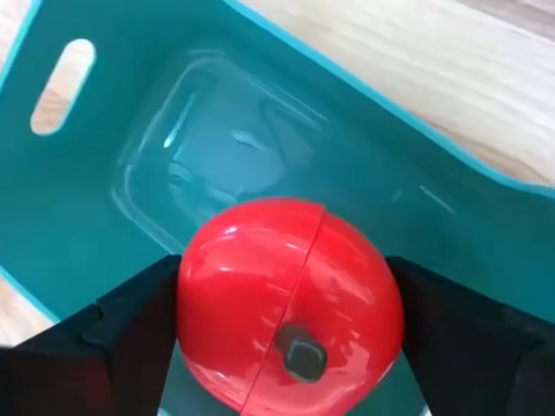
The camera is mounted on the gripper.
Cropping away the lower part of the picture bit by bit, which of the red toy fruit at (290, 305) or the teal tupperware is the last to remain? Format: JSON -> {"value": "the teal tupperware"}
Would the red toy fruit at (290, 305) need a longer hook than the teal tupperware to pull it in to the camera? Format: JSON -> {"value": "no"}
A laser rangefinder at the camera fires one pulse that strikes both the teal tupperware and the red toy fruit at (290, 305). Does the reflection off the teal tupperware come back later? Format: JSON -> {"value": "yes"}
